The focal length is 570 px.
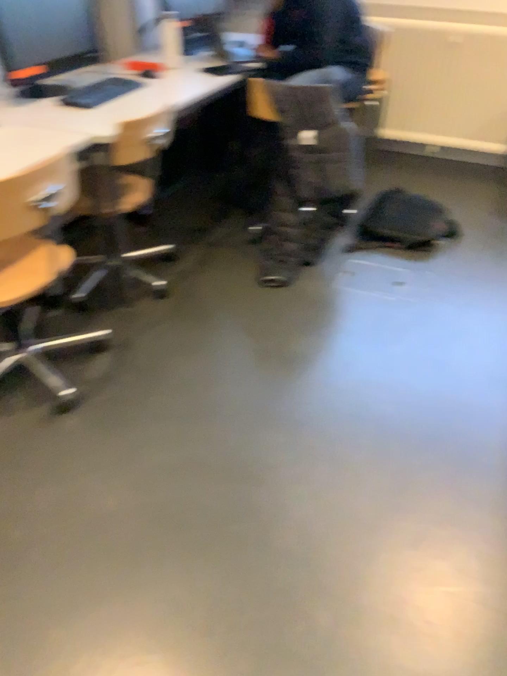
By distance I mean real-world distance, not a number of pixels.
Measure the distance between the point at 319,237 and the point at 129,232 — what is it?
0.89m

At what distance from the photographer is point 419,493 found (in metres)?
1.67

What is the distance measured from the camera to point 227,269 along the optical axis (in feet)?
8.95

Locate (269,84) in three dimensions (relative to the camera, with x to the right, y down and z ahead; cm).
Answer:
(8, -112, 258)

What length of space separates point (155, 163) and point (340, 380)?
1083mm

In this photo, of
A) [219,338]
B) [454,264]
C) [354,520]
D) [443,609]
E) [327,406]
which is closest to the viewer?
[443,609]

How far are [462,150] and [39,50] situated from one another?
2815mm

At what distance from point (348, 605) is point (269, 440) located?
1.88ft

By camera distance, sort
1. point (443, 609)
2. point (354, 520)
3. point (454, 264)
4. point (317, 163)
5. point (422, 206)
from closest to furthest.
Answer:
point (443, 609) → point (354, 520) → point (317, 163) → point (454, 264) → point (422, 206)

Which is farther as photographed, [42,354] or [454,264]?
[454,264]

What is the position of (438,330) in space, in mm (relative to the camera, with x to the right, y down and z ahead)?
(771, -3, 2344)

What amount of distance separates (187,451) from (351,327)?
92 cm

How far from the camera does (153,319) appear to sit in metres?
2.38

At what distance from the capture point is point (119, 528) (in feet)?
5.12

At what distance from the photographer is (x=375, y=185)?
12.2 ft

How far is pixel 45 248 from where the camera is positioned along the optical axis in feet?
6.07

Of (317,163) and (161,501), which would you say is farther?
(317,163)

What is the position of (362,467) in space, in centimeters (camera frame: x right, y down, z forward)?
(34, 42, 175)

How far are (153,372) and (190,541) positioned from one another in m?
0.74

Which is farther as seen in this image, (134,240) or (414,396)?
(134,240)

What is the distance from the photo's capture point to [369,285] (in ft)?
8.63

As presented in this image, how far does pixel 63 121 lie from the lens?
2.20 m

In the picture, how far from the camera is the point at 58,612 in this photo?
1.37 metres
